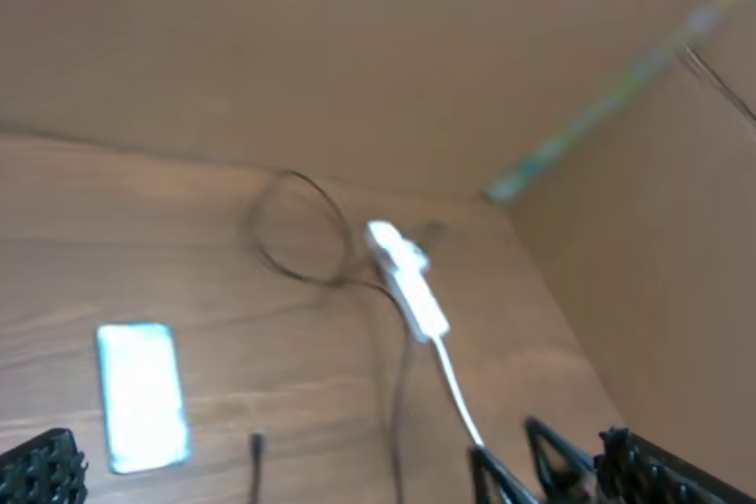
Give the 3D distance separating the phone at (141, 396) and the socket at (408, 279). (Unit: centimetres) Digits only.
45.5
